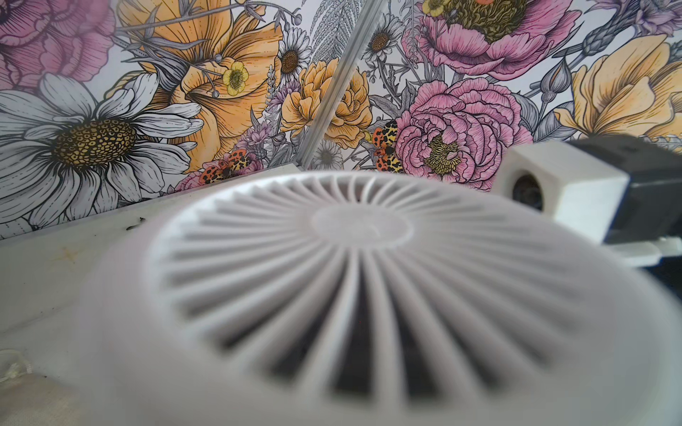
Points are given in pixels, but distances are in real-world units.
What distance separates point (125, 148) from point (409, 102)? -> 65.1 cm
For this image, determine the depth of point (471, 91). -> 58.6 cm
Please compute the straight-line distance between point (573, 24) and point (223, 120). -> 73.4 cm
Does point (420, 137) lie farther from the camera than point (125, 148)? -> yes
How far does point (87, 130) lie from the point of view of this shot? -> 35.6 cm
Which of point (223, 120) and point (409, 102) is the camera farther from? -> point (409, 102)
What's the depth to point (573, 24)? -> 46.6 cm
Roughly how far is point (420, 137) from point (471, 91) in the actual scene? -> 15.4 cm
